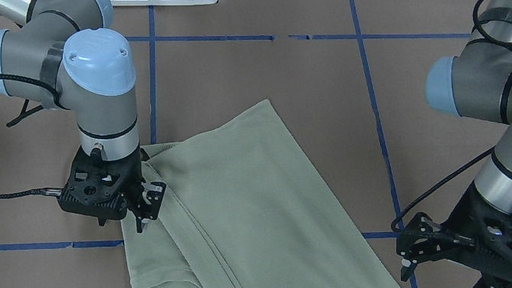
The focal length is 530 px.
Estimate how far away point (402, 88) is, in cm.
97.8
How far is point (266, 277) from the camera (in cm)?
80.8
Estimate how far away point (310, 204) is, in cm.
85.8
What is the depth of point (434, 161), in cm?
91.9
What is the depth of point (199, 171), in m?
0.88
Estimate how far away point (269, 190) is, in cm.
86.6
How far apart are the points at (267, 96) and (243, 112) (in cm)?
7.0
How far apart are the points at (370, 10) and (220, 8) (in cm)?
30.4
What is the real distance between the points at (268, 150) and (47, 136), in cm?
37.7
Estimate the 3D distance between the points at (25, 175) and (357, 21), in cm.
69.6
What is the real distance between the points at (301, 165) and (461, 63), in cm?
29.5
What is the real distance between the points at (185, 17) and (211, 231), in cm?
43.7
